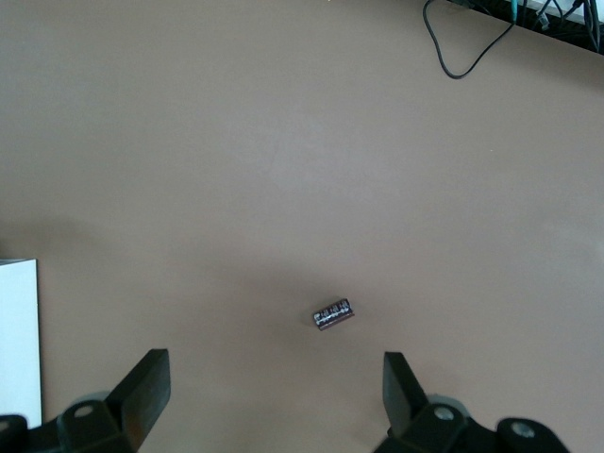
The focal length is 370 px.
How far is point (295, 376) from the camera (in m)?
0.614
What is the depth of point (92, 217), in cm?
59.7
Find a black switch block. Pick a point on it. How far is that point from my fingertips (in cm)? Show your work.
Where the fingertips would meet: at (280, 360), depth: about 16.4 cm
Black switch block: at (332, 314), depth: about 58.3 cm
Forward = object depth - fingertip depth = 58.3 - 16.4 = 41.9 cm
Right of the fingertips: about 5.6 cm
Down from the fingertips: about 7.9 cm
Total distance = sqrt(forward^2 + right^2 + down^2) = sqrt(41.9^2 + 5.6^2 + 7.9^2) = 43.0 cm
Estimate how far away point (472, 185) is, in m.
0.592
